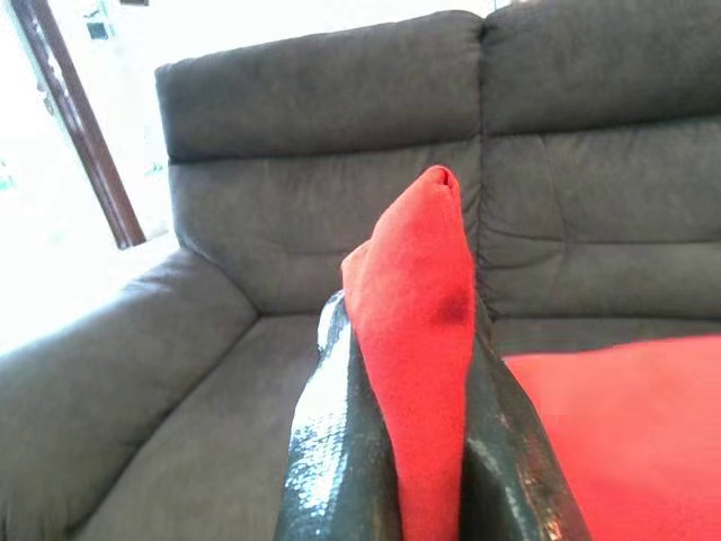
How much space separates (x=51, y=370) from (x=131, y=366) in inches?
3.86

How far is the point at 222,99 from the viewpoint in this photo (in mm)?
852

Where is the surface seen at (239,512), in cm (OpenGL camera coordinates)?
(-14.0, -27.5, -51.2)

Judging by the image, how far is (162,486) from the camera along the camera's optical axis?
56.0cm

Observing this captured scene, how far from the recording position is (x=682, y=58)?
0.63 metres

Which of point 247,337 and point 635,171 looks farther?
point 247,337

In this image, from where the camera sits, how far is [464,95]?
0.74m

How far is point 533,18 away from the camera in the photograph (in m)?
0.69

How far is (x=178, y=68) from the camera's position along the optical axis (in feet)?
2.92

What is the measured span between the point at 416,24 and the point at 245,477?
72.4 centimetres

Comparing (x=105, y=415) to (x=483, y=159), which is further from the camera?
(x=483, y=159)

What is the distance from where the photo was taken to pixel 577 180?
709 mm

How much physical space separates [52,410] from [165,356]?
0.17 metres

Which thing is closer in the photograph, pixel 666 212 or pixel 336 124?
pixel 666 212

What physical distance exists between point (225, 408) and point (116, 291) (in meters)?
0.33

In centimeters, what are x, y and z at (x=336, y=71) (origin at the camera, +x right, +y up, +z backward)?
(-4.7, 33.9, -78.2)

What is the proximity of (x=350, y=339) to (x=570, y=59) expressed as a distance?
74.8 centimetres

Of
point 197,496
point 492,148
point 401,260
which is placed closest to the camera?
point 401,260

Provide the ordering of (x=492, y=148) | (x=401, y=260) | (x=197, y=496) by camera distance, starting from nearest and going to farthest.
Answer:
(x=401, y=260), (x=197, y=496), (x=492, y=148)

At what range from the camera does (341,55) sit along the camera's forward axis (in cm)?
77.7

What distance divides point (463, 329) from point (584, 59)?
2.449 ft

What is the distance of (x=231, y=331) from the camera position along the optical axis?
0.84 metres

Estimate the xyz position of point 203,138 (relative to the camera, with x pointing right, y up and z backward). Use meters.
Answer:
(-0.314, 0.255, -0.890)
